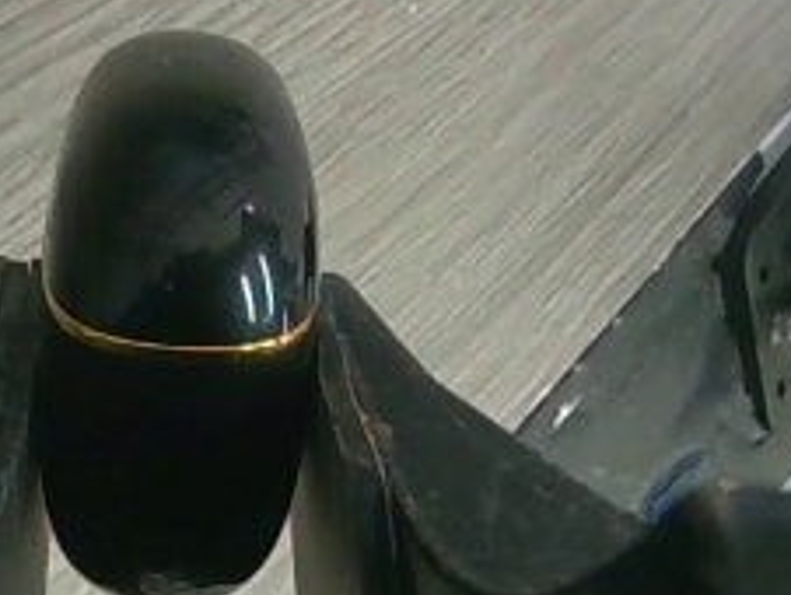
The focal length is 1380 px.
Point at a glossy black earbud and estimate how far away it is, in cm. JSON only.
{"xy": [183, 236], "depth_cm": 11.1}
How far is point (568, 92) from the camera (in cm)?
33.3
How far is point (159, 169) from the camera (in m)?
0.114
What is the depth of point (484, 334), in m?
0.309
